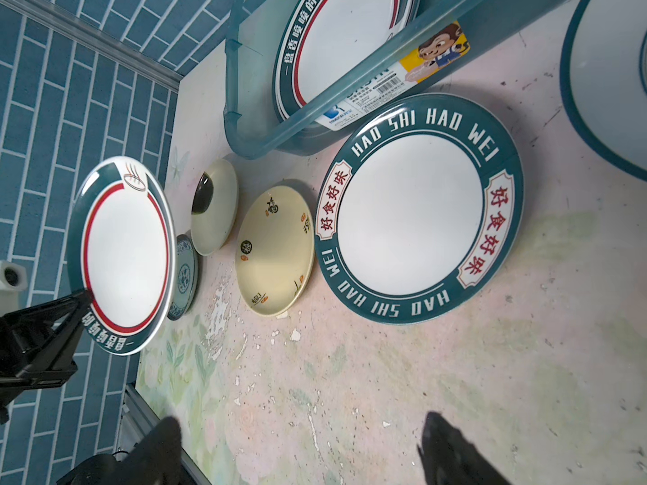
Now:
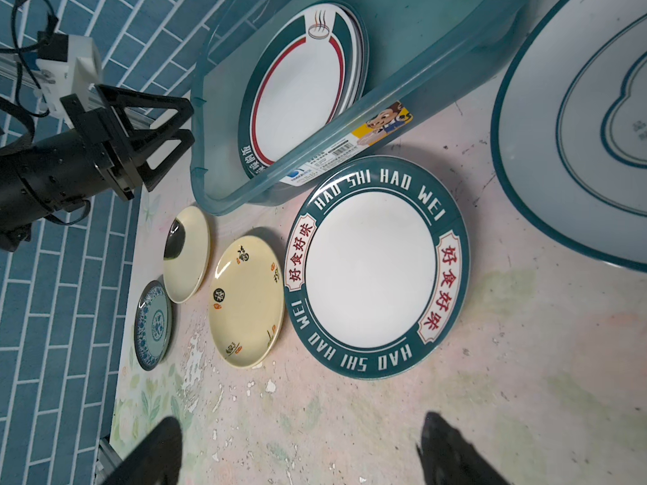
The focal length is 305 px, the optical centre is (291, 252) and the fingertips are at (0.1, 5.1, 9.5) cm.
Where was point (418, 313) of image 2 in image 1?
[459, 259]
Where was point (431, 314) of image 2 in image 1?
[473, 259]
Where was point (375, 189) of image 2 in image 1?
[419, 132]
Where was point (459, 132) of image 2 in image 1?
[521, 66]
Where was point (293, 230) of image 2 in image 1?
[327, 178]
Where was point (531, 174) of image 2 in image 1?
[605, 104]
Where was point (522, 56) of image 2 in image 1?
out of view
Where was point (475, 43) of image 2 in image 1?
out of view
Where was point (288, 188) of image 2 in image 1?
[325, 134]
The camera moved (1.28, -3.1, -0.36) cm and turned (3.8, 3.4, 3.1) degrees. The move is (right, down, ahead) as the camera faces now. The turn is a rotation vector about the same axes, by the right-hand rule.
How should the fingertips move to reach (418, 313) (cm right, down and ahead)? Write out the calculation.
Same point in image 1: (459, 259)
Lens distortion: small, but non-square pixels can throw off triangulation
Estimated depth: about 24.0 cm
Right of the camera: about 10.0 cm
Down from the camera: about 4.5 cm
From the fingertips = (right, down, depth) - fingertips = (10.0, 4.5, 24.0) - (0.1, 5.1, 9.5) = (9.9, -0.6, 14.5) cm
Between the fingers? no
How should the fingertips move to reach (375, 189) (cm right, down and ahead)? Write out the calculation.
Same point in image 1: (419, 132)
Lens distortion: small, but non-square pixels can throw off triangulation
Estimated depth: about 28.2 cm
Right of the camera: about 7.8 cm
Down from the camera: about -5.5 cm
From the fingertips = (right, down, depth) - fingertips = (7.8, -5.5, 28.2) - (0.1, 5.1, 9.5) = (7.7, -10.6, 18.7) cm
Between the fingers? no
